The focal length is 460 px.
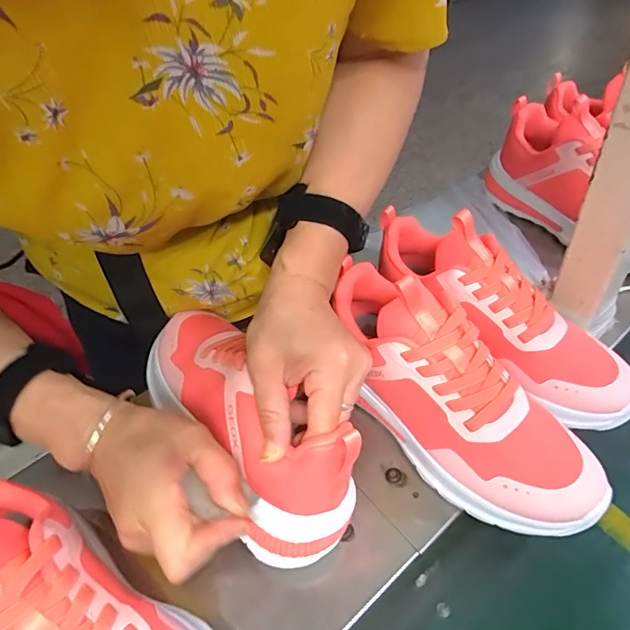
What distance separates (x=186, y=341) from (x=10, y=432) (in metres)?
0.133

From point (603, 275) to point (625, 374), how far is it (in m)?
0.076

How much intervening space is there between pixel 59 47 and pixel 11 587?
253mm

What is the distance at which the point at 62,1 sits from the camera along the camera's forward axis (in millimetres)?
179

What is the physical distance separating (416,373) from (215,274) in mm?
181

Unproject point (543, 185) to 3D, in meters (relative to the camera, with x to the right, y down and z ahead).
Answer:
(0.249, -0.141, 0.491)

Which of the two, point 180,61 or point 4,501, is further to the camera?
point 4,501

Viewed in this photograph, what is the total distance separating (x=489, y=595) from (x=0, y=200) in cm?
38.2

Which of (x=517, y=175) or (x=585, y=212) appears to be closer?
(x=585, y=212)

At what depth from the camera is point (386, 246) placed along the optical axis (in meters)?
0.399

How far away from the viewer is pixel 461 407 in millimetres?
308

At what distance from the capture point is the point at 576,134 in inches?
17.74

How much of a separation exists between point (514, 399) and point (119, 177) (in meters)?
0.279

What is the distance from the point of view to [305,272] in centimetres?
30.8

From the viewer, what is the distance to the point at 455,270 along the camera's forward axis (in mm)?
352

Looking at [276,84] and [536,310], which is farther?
[536,310]

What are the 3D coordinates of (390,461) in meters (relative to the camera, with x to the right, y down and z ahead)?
(0.059, 0.114, 0.359)

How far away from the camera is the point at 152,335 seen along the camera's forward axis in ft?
1.396

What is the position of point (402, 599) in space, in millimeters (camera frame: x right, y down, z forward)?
(60, 195, 318)

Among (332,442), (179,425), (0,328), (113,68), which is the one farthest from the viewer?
(0,328)

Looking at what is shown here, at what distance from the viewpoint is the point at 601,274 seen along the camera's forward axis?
35.0 centimetres

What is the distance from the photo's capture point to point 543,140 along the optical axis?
50.8 cm

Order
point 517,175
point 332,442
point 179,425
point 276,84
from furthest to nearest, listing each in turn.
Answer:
point 517,175
point 179,425
point 332,442
point 276,84
